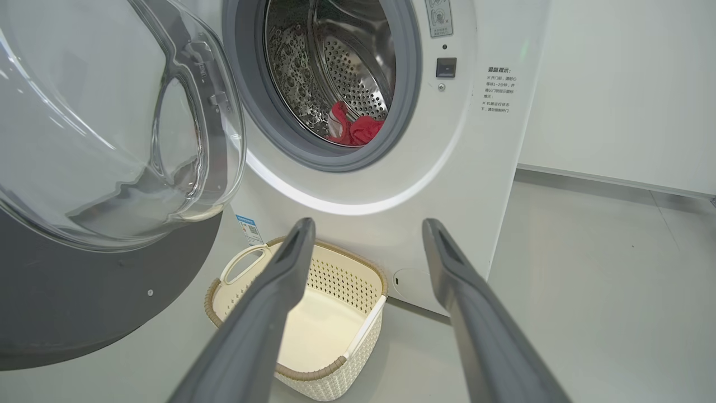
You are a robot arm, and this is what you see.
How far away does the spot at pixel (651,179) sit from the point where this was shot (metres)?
0.707m, roughly.
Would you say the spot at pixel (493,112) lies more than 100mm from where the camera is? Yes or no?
yes
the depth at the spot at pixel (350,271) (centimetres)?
About 50.9cm.
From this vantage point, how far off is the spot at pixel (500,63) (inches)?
The camera is 10.2in from the spot at pixel (500,63).
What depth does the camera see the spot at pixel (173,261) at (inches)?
Close to 12.4in.
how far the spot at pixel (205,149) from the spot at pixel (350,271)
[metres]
Close to 0.312m.
